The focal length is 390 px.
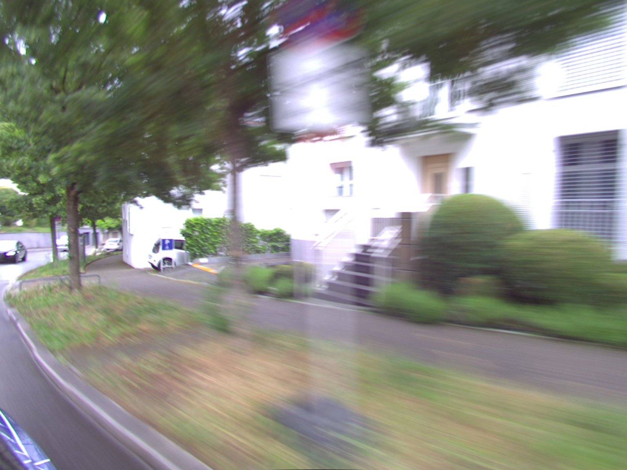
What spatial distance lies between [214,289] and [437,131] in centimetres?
777

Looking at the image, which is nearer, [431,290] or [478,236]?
[478,236]

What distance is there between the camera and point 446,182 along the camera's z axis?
9510mm

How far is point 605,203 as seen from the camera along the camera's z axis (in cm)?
715

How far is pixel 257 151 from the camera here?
5.77 m

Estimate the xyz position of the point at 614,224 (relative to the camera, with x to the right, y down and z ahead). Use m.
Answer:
(5.52, -0.18, 7.09)

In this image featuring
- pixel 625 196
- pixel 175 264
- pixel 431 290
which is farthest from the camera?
pixel 175 264

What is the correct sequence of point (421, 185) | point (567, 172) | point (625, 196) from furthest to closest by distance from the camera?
point (421, 185) > point (567, 172) > point (625, 196)

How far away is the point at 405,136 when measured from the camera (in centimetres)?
430

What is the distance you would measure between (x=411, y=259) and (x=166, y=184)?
473 cm

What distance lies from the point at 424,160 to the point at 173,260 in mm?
10386

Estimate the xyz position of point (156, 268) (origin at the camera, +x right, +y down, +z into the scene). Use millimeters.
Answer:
(-6545, 1373, 16467)

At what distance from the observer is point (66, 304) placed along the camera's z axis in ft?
26.5

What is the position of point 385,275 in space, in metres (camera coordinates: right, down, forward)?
(1.45, 0.80, 7.81)

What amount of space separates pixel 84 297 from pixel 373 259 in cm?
633

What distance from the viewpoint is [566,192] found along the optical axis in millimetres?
7634

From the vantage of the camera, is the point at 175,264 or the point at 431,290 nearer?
the point at 431,290

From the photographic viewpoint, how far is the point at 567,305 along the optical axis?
224 inches

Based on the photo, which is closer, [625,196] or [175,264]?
[625,196]

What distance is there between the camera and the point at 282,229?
57.5 ft

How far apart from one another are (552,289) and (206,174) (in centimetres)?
690

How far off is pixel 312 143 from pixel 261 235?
14842 millimetres

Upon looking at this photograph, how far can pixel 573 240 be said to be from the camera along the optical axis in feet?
17.4
